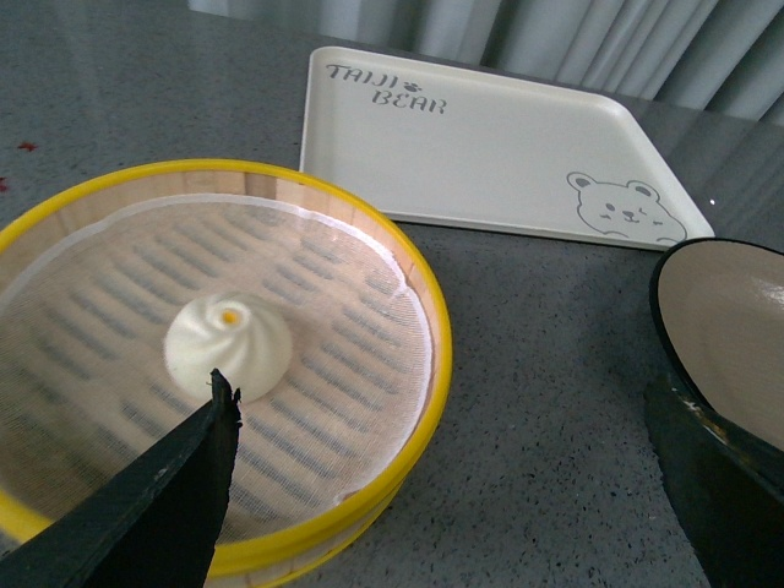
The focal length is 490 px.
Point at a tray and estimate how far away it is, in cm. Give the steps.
Location: (439, 143)
Edges: (305, 122), (684, 189)
Span in the image = sqrt((684 - 305)^2 + (189 - 122)^2) = 385 px
Actual span: about 39.6 cm
Distance from the camera = focal length * actual span / span in the image = 490 * 39.6 / 385 = 50.4 cm
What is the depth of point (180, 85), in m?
0.450
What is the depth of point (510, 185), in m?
0.464
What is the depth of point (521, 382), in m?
0.315
